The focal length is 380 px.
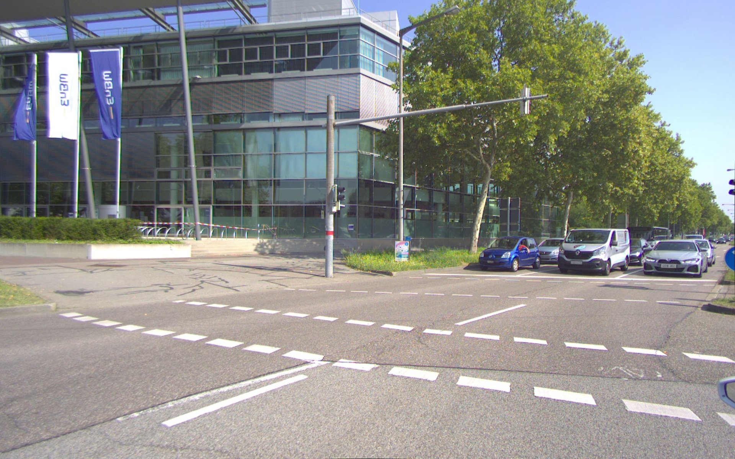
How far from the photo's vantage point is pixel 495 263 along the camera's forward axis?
55.3 feet

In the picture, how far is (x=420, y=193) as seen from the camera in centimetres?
4311

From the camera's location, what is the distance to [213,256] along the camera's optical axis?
18701 mm

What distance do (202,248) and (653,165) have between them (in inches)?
1696

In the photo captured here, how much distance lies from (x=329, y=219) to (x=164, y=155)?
1233 inches

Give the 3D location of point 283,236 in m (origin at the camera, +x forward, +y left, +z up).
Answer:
(27.69, 6.34, -0.27)

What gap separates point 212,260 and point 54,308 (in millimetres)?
8828

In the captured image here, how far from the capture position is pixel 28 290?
8.45 meters

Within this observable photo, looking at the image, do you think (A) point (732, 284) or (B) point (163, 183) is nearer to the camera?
(A) point (732, 284)

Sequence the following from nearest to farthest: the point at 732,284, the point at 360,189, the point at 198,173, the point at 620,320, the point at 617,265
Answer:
the point at 620,320 → the point at 732,284 → the point at 617,265 → the point at 198,173 → the point at 360,189

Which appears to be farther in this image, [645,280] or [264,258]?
[264,258]

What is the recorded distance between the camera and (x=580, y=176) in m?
28.2

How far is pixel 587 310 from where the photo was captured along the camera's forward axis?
7.70 metres

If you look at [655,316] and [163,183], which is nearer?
[655,316]

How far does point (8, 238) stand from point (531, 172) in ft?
106

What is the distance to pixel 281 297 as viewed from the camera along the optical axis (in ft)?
29.2

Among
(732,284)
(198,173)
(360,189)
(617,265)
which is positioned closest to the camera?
(732,284)

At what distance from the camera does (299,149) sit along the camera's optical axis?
2918cm

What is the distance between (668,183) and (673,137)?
17241 mm

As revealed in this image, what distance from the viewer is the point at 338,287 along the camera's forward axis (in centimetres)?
1073

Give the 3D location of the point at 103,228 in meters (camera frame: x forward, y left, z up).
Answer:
(18.12, 12.84, 0.17)

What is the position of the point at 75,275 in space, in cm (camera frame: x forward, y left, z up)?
(1140, 891, -124)

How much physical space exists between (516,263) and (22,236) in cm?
2389
